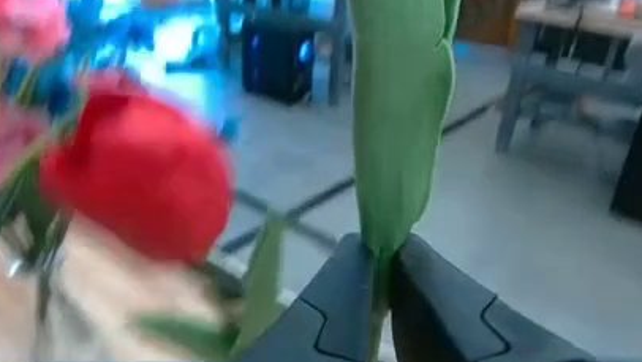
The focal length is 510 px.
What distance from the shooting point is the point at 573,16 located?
232.0 cm

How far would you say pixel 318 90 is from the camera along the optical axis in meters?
3.604

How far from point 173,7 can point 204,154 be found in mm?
4289

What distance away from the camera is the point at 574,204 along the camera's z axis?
2416 mm

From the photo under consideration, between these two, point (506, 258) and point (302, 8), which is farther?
point (302, 8)

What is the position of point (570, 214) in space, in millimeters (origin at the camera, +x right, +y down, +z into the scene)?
(1161, 154, 2342)

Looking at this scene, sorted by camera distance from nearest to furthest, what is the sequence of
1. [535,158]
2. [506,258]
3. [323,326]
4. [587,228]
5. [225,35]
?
1. [323,326]
2. [506,258]
3. [587,228]
4. [535,158]
5. [225,35]

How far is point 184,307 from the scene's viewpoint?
0.527 meters

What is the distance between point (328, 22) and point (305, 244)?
174.6 cm

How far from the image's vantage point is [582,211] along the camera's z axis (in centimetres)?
237.4

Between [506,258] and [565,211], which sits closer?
[506,258]

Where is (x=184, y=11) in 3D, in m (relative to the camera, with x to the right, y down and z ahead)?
(-1.065, -1.324, 4.027)

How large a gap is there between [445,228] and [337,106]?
1.501 metres

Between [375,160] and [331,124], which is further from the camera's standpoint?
[331,124]

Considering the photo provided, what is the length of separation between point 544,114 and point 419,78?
3.009m

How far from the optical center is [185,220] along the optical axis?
12.4cm

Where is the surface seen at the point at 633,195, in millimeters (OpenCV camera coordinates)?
(1396, 64, 2228)

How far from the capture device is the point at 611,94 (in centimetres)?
244.2

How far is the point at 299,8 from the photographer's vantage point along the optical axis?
11.482 feet

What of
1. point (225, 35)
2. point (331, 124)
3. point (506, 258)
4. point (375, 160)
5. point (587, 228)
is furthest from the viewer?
point (225, 35)

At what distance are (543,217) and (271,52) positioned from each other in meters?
1.989

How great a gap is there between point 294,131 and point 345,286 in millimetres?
2998

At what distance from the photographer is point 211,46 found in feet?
13.010
